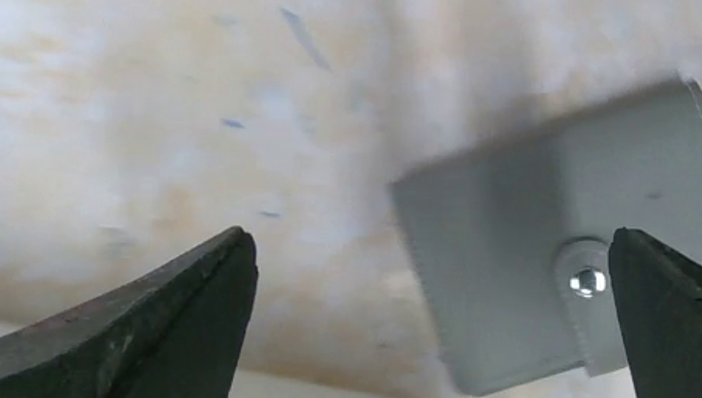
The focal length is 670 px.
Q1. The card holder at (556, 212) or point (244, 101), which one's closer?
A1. card holder at (556, 212)

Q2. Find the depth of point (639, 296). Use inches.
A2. 4.9

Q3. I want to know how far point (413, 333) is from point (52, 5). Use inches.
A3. 6.8

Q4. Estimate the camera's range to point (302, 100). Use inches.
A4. 9.3

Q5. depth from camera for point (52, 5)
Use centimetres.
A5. 25.0

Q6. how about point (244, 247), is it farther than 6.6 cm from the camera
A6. yep

